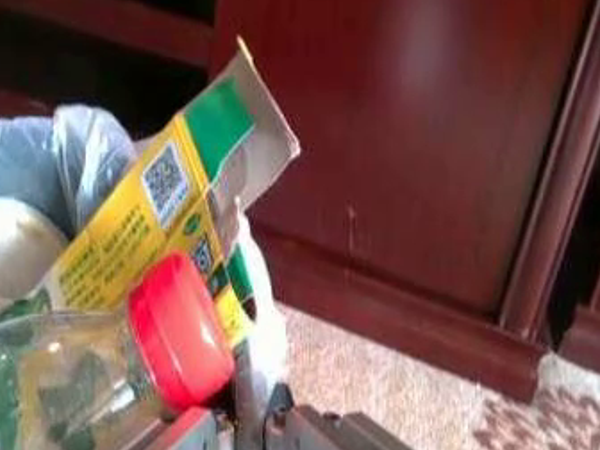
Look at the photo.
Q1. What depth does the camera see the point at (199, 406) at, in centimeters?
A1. 15.4 centimeters

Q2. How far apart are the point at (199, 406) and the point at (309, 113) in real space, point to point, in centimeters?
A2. 68.4 centimeters

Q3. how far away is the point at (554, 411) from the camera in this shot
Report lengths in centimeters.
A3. 83.2 centimeters

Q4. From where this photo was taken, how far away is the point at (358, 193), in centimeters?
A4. 83.7 centimeters

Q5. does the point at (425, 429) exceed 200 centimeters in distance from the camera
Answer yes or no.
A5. no

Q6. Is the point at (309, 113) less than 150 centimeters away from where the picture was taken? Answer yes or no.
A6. yes

